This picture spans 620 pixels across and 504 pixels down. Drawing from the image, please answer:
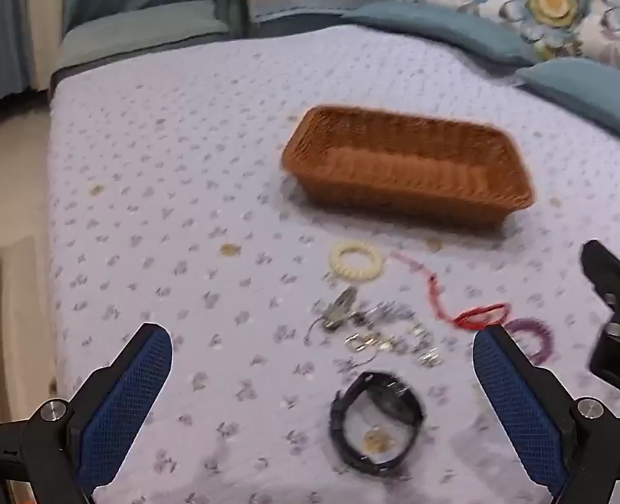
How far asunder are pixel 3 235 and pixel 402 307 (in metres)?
1.45

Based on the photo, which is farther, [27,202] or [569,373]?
[27,202]

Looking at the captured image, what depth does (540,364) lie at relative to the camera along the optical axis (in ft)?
0.95

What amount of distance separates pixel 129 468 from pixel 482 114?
0.86 metres

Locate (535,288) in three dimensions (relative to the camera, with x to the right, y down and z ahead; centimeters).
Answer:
(24.1, 4.4, 36.3)

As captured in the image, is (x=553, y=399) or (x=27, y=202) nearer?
(x=553, y=399)

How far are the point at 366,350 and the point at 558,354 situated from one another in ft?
0.59

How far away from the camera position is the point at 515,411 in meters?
0.09

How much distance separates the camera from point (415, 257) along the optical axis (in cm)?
40.7

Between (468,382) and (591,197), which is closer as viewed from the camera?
(468,382)

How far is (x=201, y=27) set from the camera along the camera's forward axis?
53.22 inches

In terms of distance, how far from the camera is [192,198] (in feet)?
1.57

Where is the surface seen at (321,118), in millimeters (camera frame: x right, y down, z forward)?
(16, -195, 542)

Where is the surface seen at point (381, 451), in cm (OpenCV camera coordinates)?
(4.8, 14.1, 24.3)

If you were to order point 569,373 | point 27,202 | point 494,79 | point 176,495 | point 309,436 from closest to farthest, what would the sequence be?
point 176,495 < point 309,436 < point 569,373 < point 494,79 < point 27,202

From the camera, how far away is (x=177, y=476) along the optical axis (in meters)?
0.22

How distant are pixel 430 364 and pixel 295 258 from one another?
174 mm

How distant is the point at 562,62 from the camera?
0.78 metres

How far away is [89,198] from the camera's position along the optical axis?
1.552 feet

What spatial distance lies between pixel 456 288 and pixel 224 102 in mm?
608

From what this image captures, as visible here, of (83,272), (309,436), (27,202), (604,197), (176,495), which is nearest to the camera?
(176,495)

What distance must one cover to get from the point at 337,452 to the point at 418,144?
0.44 metres

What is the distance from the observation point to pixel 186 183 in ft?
1.65
